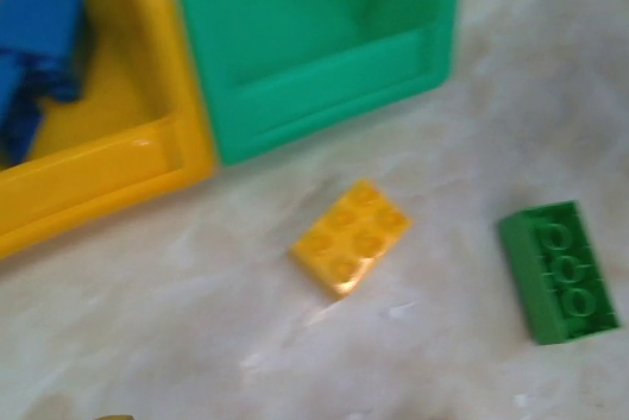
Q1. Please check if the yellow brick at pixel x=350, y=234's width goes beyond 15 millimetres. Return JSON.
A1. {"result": true}

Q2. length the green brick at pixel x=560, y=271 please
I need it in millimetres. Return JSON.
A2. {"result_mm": 63}

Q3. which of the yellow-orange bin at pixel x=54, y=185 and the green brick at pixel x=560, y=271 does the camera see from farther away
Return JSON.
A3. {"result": "green brick"}

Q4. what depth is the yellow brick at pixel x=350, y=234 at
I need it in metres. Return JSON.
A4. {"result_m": 0.204}

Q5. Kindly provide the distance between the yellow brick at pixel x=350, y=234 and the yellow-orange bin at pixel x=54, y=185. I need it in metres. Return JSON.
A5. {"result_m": 0.118}

